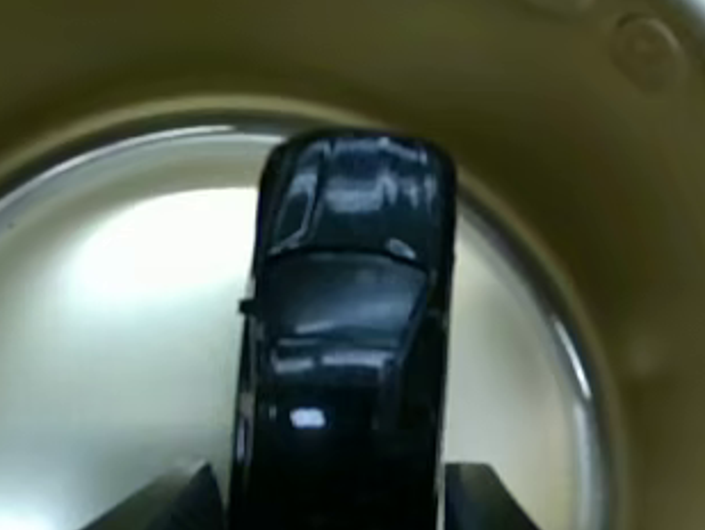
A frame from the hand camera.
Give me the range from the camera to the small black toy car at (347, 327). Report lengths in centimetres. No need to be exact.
11cm.
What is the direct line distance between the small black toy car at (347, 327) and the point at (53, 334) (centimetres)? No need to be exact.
6cm.
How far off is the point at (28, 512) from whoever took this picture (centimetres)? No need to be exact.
14cm.
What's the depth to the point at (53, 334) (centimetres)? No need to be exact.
14cm.
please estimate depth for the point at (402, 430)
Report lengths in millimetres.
107mm.
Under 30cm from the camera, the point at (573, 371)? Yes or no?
Yes.
